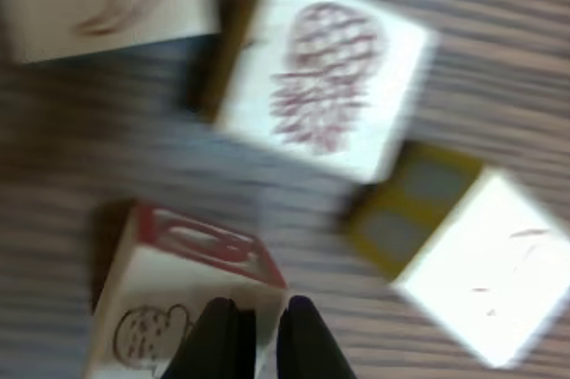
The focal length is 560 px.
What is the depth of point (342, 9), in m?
0.092
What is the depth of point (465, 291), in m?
0.102
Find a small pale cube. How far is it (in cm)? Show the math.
Pixel: (476, 253)
Edge pixels: (420, 306), (520, 185)
Span in pixels = √((520 - 420)² + (306 - 185)²) = 157 px
Physical span ≈ 2.9 cm
Distance = focal length × physical span / span in pixels = 560 × 2.9 / 157 = 10.3 cm
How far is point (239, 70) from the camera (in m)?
0.091
